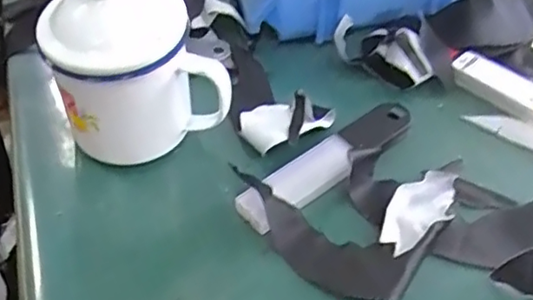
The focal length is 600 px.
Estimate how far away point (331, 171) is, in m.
0.359
